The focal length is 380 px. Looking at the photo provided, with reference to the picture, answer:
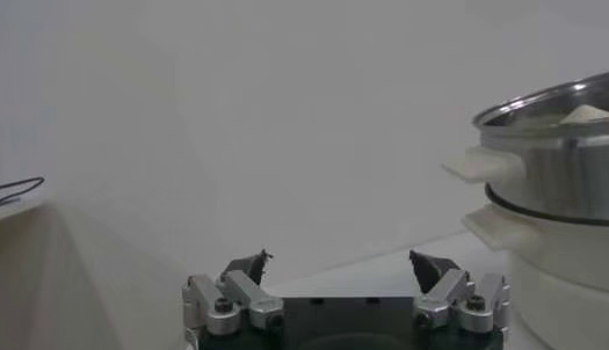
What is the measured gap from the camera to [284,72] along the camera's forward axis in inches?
23.92

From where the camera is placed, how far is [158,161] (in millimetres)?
647

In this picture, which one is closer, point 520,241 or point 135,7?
point 520,241

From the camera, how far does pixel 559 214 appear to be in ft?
0.921

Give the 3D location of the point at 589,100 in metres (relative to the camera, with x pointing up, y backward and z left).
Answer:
(0.085, -0.420, -0.326)

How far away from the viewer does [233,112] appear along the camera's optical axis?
0.625 meters

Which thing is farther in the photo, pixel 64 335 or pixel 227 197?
pixel 64 335

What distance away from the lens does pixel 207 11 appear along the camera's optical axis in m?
0.591

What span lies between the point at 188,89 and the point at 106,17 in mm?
164

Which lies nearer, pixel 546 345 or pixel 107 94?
pixel 546 345

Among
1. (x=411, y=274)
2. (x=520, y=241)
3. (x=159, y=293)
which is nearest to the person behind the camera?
(x=520, y=241)

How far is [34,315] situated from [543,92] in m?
0.908

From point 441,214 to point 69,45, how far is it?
0.668 meters

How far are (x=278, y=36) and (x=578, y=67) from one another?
48.2cm

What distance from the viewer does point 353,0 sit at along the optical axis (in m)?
0.580

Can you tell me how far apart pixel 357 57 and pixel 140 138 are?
378 mm

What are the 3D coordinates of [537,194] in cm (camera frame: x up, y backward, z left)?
(-1.5, -29.2, -18.3)

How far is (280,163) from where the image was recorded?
641 mm

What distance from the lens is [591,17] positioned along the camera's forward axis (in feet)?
1.869

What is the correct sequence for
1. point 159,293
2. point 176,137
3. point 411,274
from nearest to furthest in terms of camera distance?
point 411,274
point 176,137
point 159,293

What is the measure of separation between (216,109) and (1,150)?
37.0 cm

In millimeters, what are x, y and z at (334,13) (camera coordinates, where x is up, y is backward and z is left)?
(250, -585, -47)

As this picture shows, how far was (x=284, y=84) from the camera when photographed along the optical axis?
2.007 feet
